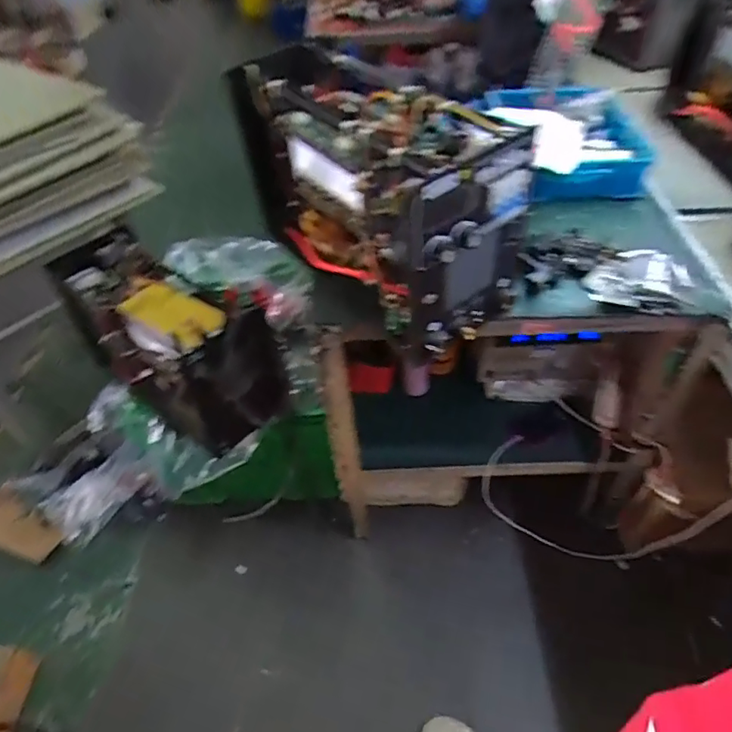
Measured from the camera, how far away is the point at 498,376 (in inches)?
50.23

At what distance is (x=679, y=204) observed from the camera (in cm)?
114.8

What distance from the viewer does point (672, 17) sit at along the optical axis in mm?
1596

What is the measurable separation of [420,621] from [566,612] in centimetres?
37.3

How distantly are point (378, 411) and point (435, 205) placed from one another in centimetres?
70.0

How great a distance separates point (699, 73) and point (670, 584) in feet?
4.306

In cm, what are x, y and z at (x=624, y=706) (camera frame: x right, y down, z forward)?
(61.2, 80.7, 128.2)

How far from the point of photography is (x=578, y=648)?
1355 millimetres

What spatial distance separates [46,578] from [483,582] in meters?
1.208

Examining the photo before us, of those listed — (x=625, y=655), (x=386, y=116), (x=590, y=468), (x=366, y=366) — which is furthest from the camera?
(x=625, y=655)

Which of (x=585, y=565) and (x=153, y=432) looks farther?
(x=585, y=565)

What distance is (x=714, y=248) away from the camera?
3.450 ft

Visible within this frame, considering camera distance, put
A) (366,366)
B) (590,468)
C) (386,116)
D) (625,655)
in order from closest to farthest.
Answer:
(386,116)
(366,366)
(590,468)
(625,655)

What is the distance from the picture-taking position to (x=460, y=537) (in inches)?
57.42

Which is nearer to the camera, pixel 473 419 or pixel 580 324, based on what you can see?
pixel 580 324

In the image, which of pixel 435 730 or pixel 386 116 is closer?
pixel 386 116

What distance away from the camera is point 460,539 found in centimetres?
145.6

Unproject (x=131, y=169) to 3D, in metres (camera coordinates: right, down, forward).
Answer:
(-0.534, -0.446, 1.231)

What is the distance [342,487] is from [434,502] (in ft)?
1.108

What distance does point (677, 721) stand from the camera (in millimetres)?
226

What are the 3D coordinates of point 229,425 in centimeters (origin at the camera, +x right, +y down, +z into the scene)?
(-27.0, 11.7, 107.1)

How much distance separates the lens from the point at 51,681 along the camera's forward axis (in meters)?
1.187

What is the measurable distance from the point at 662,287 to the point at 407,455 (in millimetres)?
611
